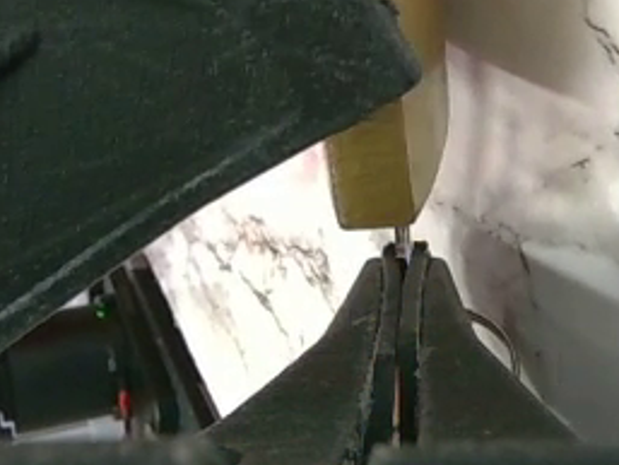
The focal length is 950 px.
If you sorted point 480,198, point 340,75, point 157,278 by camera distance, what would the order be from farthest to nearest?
point 157,278, point 480,198, point 340,75

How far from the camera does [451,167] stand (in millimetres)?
159

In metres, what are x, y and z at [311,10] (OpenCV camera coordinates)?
(0.000, -0.021, 0.089)

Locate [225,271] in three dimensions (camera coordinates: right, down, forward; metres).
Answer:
(-0.027, 0.012, 0.324)

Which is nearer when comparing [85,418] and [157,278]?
[157,278]

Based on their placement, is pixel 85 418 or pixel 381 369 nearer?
pixel 381 369

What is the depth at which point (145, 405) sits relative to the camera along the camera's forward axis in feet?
1.593

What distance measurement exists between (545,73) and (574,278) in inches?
1.13

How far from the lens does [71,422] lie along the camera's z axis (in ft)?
1.752

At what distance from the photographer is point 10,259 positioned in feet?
0.347

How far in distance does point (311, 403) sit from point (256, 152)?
1.00 inches

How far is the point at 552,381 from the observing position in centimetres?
13.8

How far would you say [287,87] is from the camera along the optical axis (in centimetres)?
9.3

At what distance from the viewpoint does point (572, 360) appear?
132mm

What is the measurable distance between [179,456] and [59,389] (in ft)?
1.644

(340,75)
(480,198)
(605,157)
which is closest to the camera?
(340,75)

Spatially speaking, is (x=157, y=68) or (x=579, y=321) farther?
(x=579, y=321)

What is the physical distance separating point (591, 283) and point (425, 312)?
24 millimetres

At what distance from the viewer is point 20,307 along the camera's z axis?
104mm

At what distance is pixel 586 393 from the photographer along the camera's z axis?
5.12 inches

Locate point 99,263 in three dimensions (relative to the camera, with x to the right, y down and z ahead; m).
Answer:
(-0.021, 0.003, 0.102)

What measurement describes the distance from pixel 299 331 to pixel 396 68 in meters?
0.169

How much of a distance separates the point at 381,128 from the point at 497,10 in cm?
4.6
